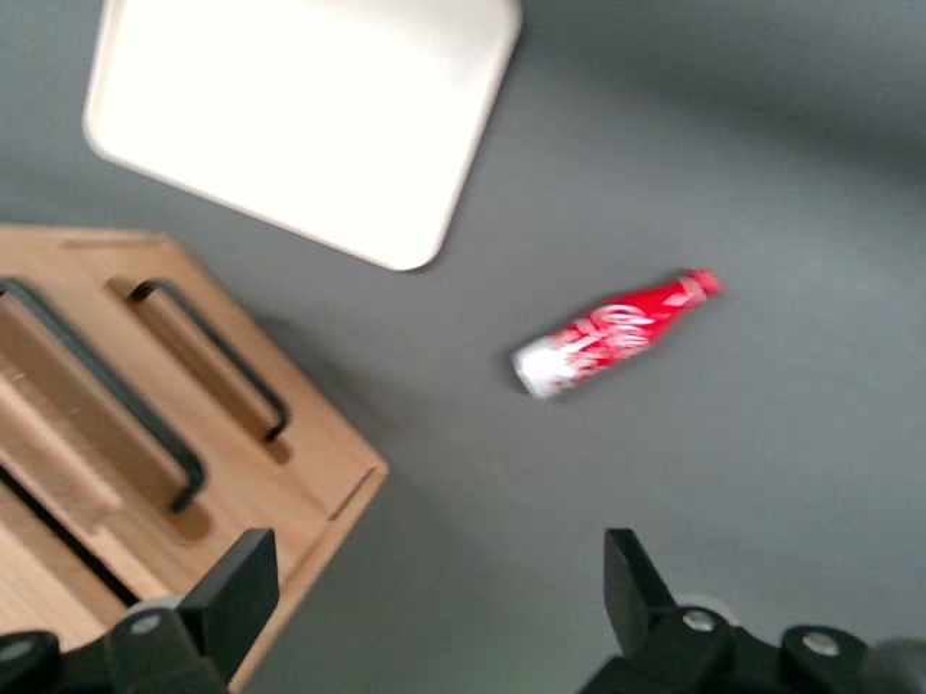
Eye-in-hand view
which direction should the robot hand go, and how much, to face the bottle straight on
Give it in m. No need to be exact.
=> 0.14 metres right; 0.02 metres up
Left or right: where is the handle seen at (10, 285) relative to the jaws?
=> left
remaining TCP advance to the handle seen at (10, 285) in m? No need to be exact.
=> ~0.16 metres
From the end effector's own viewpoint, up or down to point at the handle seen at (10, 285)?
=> up
